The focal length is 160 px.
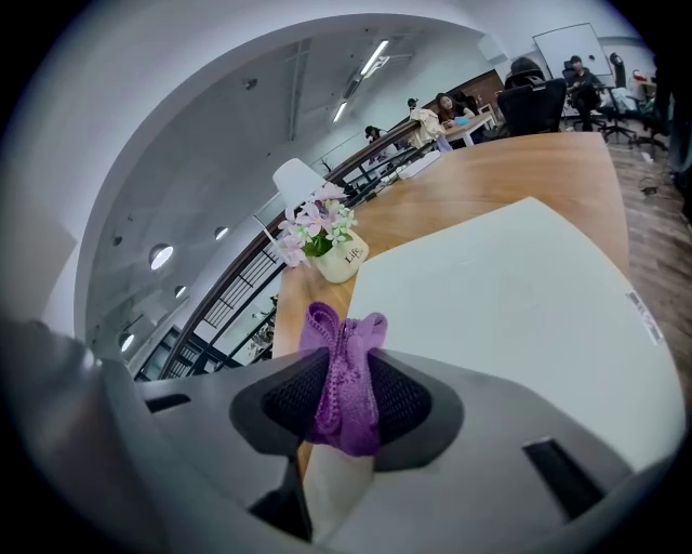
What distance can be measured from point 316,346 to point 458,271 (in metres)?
0.137

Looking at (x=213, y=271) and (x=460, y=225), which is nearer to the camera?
(x=460, y=225)

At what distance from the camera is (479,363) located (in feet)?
0.252

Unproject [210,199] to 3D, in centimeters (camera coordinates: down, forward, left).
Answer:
(-220.5, 381.5, 417.1)

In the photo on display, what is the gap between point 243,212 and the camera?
15.704ft

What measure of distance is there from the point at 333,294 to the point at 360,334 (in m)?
0.252

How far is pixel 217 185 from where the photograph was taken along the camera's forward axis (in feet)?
12.180

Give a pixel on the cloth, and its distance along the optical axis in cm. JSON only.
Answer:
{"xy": [343, 372], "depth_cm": 10.0}

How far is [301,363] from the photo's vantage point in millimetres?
85

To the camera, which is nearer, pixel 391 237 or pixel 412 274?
pixel 412 274

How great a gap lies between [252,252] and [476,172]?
1.069 metres

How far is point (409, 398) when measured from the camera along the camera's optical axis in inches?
2.62

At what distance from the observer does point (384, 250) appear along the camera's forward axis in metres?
0.359

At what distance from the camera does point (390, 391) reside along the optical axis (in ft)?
0.263

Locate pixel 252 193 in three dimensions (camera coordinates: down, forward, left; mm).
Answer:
(-2643, 4661, 3192)

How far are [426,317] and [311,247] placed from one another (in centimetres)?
25.3

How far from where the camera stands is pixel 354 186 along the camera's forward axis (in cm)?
384.9

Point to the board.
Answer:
[508, 291]
